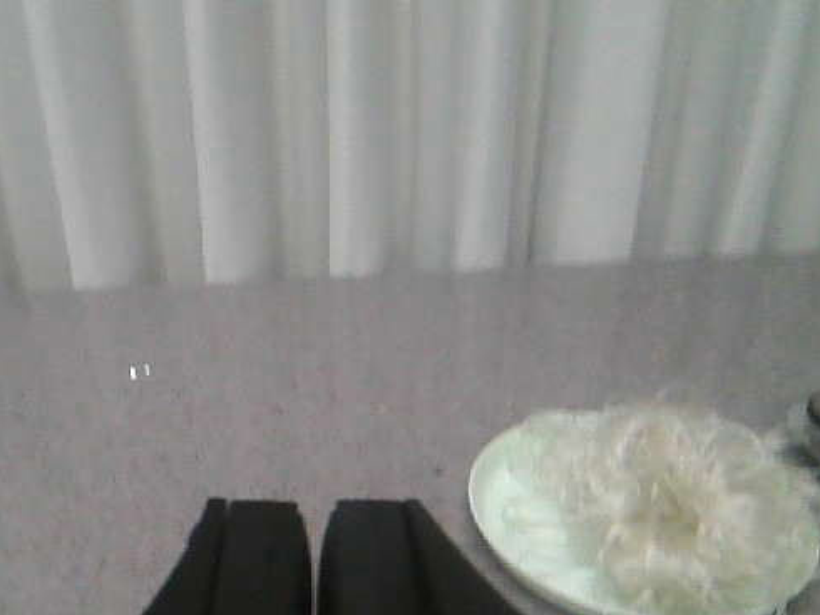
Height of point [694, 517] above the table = 1.8 inches
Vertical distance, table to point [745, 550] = 1.3 inches
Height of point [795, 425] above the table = 0.7 inches
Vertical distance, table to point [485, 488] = 0.6 inches
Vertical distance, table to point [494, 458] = 0.7 inches
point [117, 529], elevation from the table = 0.0 inches
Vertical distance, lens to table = 12.9 inches
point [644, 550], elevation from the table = 1.6 inches
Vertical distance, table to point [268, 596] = 10.3 inches
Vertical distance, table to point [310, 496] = 0.0 inches
